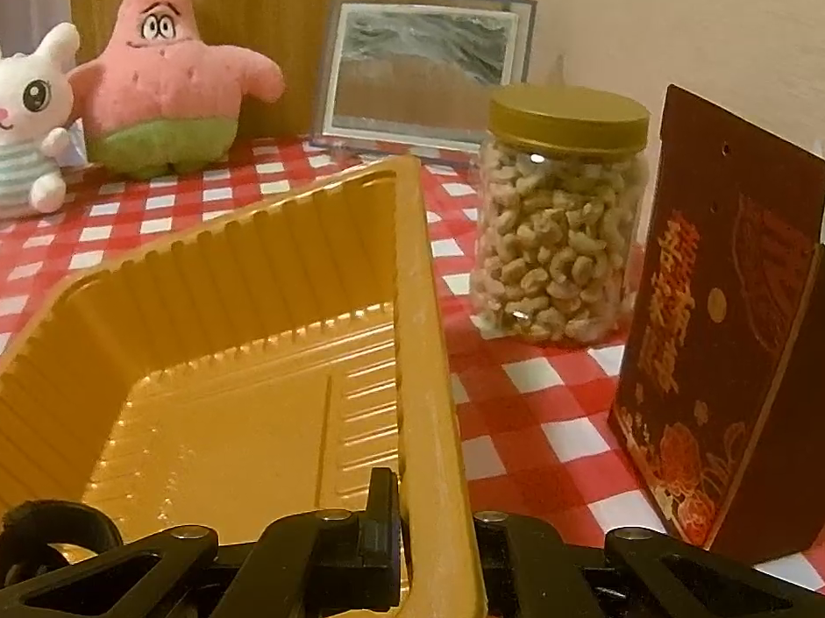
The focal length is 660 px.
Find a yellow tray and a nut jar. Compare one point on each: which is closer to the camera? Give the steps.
Yellow tray: pixel (230, 377), depth ≈ 29.2 cm
Nut jar: pixel (561, 155), depth ≈ 32.9 cm
Depths: 29.2 < 32.9
Closer: yellow tray
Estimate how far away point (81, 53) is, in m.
0.612
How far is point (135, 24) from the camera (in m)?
0.557
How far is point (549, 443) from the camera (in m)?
0.305
